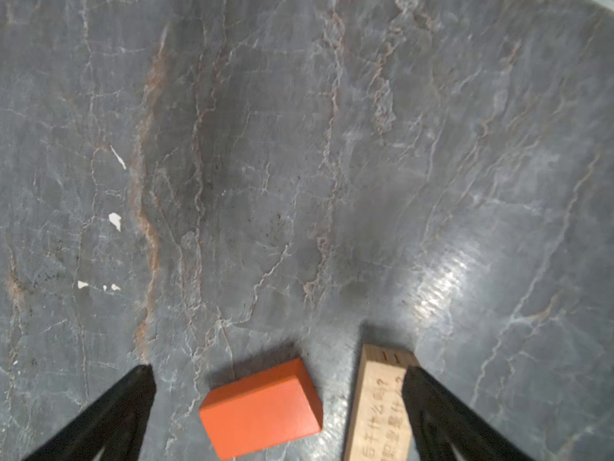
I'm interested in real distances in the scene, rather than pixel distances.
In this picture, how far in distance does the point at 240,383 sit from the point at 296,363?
0.04 meters

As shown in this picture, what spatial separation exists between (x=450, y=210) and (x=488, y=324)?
2.05 inches

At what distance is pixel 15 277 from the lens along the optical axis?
15.6 cm

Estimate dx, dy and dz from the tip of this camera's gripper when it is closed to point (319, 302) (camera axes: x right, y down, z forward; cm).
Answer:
(1.4, -1.6, 4.0)

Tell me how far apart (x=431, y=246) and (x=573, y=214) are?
2.16 inches

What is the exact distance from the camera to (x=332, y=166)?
0.13 m

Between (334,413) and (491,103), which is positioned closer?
(491,103)

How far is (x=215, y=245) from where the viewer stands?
137 mm

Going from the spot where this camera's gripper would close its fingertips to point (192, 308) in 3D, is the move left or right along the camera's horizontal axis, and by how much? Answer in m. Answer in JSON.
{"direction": "left", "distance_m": 0.058}

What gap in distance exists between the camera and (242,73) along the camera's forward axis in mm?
126

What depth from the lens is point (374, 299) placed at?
0.430 feet

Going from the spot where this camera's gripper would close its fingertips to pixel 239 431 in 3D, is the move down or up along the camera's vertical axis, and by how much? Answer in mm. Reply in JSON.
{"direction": "down", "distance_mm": 48}

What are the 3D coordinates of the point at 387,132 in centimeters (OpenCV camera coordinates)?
(3.6, -4.2, 12.2)

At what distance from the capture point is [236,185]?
0.435 ft

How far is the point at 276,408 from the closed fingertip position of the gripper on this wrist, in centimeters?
4.8

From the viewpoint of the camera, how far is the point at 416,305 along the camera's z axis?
12.9 centimetres

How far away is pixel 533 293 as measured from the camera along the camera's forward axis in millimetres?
123

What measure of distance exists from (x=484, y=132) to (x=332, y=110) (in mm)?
65

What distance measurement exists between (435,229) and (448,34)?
77 mm

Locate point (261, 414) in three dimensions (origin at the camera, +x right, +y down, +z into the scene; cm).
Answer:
(-2.4, 8.8, 13.0)

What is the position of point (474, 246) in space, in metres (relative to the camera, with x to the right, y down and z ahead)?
(0.074, 0.007, 0.123)

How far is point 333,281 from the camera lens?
0.13 meters

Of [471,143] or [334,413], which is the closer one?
[471,143]

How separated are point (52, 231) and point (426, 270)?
0.22 metres
